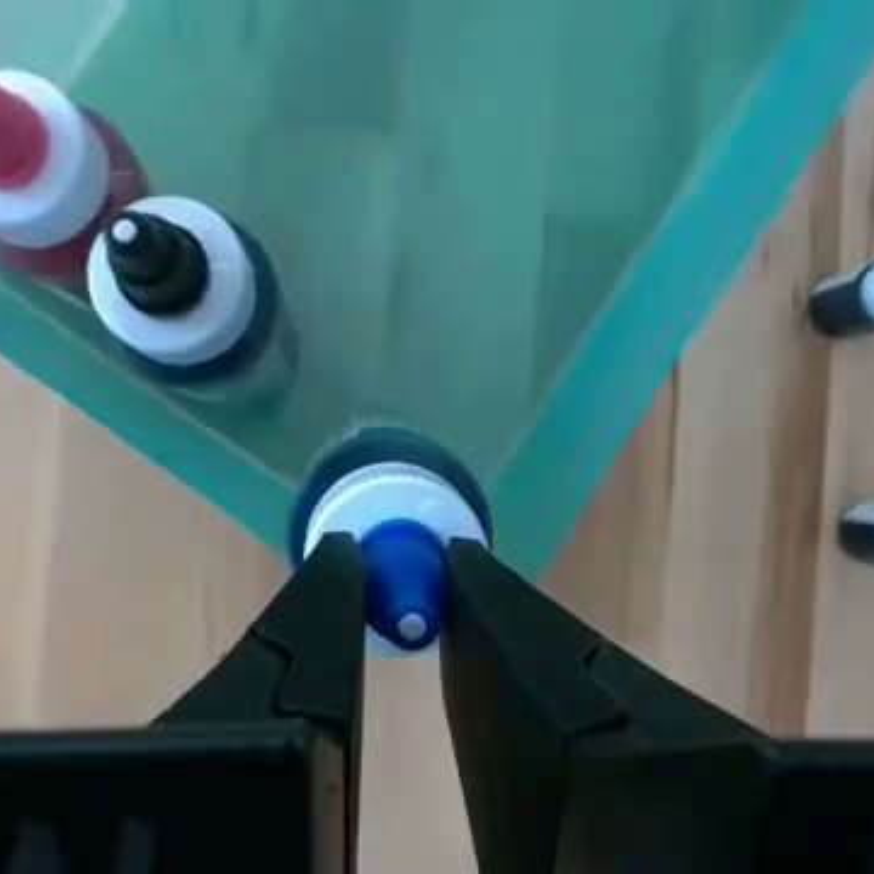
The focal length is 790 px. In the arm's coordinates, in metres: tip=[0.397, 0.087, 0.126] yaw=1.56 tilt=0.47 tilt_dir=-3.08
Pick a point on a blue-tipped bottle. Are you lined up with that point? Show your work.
Blue-tipped bottle: at (396, 532)
Spot straight below the gripper: (420, 582)
Offset right in the image ≈ -0.003 m
Offset up in the image ≈ 0.006 m
Image right, in the arm's axes = (cos(yaw), sin(yaw)) = (cos(1.56), sin(1.56)) = (0.011, 1.000)
Image up, in the arm's axes = (-sin(yaw), cos(yaw)) = (-1.000, 0.011)
Move = offset right · image right + offset up · image up = -0.003 · (0.011, 1.000) + 0.006 · (-1.000, 0.011) = (-0.006, -0.003) m
Goal = tip + move = (0.397, 0.087) + (-0.006, -0.003) = (0.391, 0.084) m
Distance to move = √((-0.006)² + (-0.003)²) = 0.007 m
Lined up (within 0.02 m)? 0.007 < 0.02, so yes
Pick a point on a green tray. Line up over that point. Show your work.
Green tray: at (537, 222)
Spot straight below the gripper: (420, 582)
Offset right in the image ≈ 0.042 m
Offset up in the image ≈ 0.098 m
Image right, in the arm's axes = (cos(yaw), sin(yaw)) = (cos(1.56), sin(1.56)) = (0.011, 1.000)
Image up, in the arm's axes = (-sin(yaw), cos(yaw)) = (-1.000, 0.011)
Move = offset right · image right + offset up · image up = 0.042 · (0.011, 1.000) + 0.098 · (-1.000, 0.011) = (-0.098, 0.043) m
Goal = tip + move = (0.397, 0.087) + (-0.098, 0.043) = (0.299, 0.130) m
Distance to move = √((-0.098)² + 0.043²) = 0.107 m
Already lined up (within 0.02 m)? 0.107 ≥ 0.02, so no
